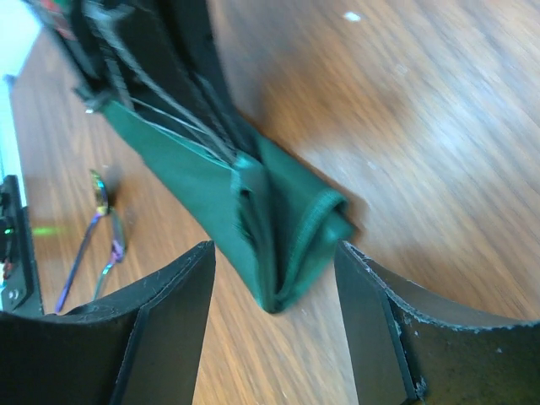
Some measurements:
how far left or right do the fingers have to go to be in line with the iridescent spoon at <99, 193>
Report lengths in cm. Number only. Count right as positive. -18.1
